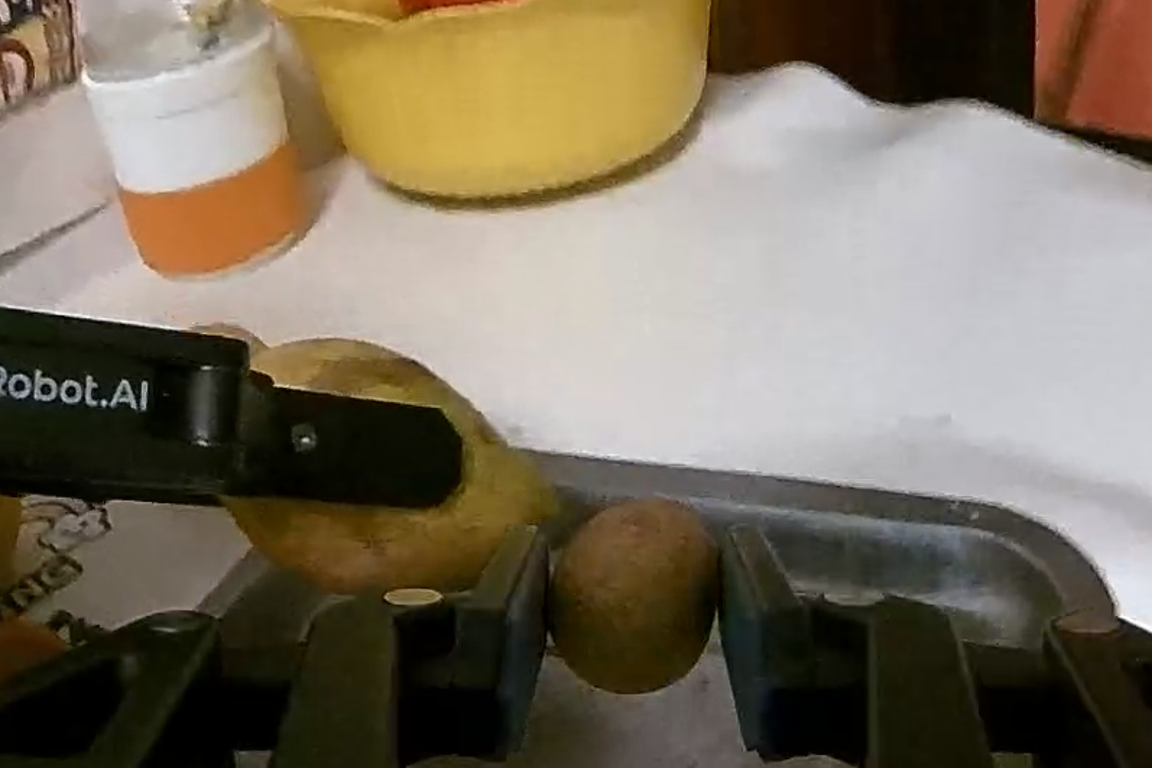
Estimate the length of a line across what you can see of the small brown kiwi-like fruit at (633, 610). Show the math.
Real span ≈ 2.3 cm
Edges: (633, 501), (633, 693)
Span in the image = 693 - 501 = 192 px
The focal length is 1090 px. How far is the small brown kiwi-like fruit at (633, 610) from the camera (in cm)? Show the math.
Depth = focal length × real span / span in the image = 1090 × 2.3 / 192 = 13.1 cm
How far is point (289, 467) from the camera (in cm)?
14.3
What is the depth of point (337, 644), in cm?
8.4
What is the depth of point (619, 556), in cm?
12.4
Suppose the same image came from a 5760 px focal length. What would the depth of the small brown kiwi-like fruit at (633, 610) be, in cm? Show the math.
Depth = focal length × real span / span in the image = 5760 × 2.3 / 192 = 69.0 cm
